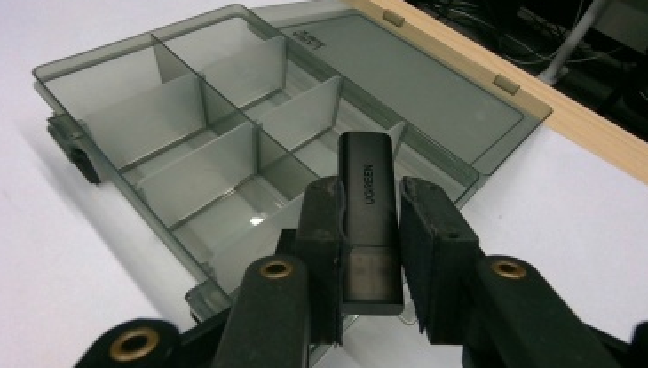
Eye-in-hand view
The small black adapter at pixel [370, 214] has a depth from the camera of 9 cm.
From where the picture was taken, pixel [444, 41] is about 38 cm away.
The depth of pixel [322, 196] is 9 cm.
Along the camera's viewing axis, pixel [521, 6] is 166 cm out.
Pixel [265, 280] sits 7 cm from the camera.
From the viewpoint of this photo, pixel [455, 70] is 31 cm away.
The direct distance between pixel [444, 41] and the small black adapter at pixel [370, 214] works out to 35 cm.
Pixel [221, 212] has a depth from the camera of 21 cm.
